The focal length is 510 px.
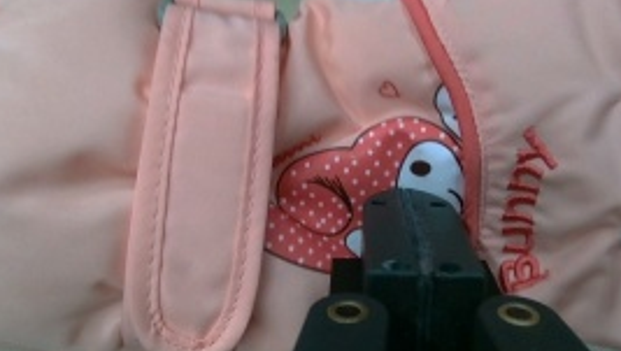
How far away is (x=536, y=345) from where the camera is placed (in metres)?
0.061

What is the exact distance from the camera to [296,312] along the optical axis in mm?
104

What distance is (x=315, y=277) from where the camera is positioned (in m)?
0.104

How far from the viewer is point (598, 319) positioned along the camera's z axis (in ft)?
0.348

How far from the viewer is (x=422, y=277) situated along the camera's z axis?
0.073m
